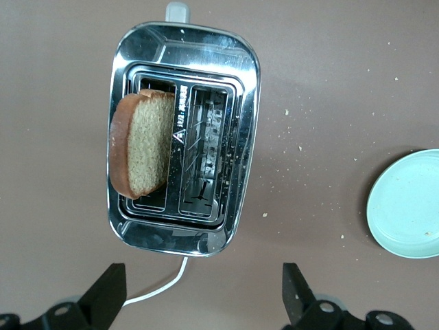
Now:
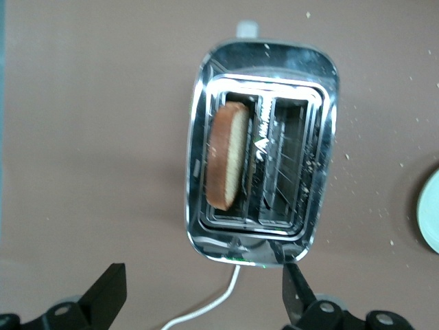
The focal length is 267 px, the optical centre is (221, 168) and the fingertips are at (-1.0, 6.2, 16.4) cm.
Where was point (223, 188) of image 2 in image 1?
[125, 177]
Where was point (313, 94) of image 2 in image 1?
[233, 83]
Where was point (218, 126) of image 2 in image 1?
[118, 114]
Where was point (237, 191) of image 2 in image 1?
[161, 180]
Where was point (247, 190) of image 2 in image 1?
[167, 180]
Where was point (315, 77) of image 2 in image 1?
[233, 65]
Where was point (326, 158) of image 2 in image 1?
[245, 151]
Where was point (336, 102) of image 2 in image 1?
[257, 93]
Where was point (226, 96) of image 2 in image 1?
[141, 83]
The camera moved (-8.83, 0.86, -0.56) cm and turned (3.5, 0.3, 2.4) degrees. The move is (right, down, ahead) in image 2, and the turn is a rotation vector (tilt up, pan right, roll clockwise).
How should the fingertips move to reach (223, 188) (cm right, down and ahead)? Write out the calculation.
Same point in image 1: (125, 177)
Lens distortion: small
With the camera's turn undone = (125, 177) rotated by (-3.5, -0.3, -2.4) degrees = (124, 197)
Parallax in x = 124 - 223 = -99 px
Pixels from centre = 124 - 221 = -97 px
Depth = (focal length * move right - pixels from centre * move ahead) / parallax = (267 * (-8.83) - (-97) * (-0.56)) / (-99) = (-2357.61 - 54.32) / (-99) = -2411.93 / (-99) = 24.4 cm
Right of the camera = (x - centre x) * depth / focal length = (223 - 221) * 24.4 / 267 = 0.2 cm
Down from the camera = (y - centre y) * depth / focal length = (188 - 168) * 24.4 / 267 = 1.8 cm
From the fingertips = (right, down, depth) - fingertips = (0.2, 1.8, 24.4) - (-1.0, 6.2, 16.4) = (1.2, -4.4, 8.0) cm
Would closing now pinch that exact spot? no
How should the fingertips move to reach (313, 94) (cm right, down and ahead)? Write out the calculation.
Same point in image 1: (233, 83)
Lens distortion: small
With the camera's turn undone = (233, 83) rotated by (-3.5, -0.3, -2.4) degrees = (228, 100)
Parallax in x = 228 - 313 = -85 px
Pixels from centre = 228 - 221 = 7 px
Depth = (focal length * move right - pixels from centre * move ahead) / parallax = (267 * (-8.83) - 7 * (-0.56)) / (-85) = (-2357.61 - (-3.92)) / (-85) = -2353.69 / (-85) = 27.7 cm
Right of the camera = (x - centre x) * depth / focal length = (313 - 221) * 27.7 / 267 = 9.5 cm
Down from the camera = (y - centre y) * depth / focal length = (94 - 168) * 27.7 / 267 = -7.7 cm
From the fingertips = (right, down, depth) - fingertips = (9.5, -7.7, 27.7) - (-1.0, 6.2, 16.4) = (10.5, -13.9, 11.3) cm
Would closing now pinch that exact spot? no
